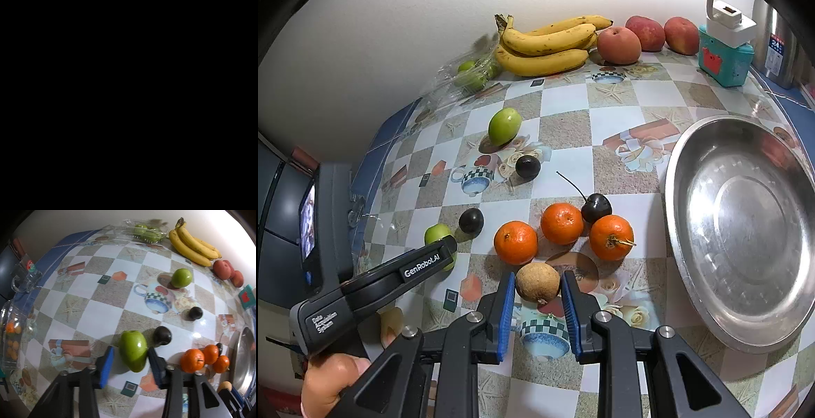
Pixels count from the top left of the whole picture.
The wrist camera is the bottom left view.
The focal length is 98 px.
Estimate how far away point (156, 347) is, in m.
0.146
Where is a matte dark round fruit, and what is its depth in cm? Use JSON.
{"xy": [162, 335], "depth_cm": 13.0}
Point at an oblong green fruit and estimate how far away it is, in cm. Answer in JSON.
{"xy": [133, 350], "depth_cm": 11.1}
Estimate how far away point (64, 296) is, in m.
0.174
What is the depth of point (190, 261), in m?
0.217
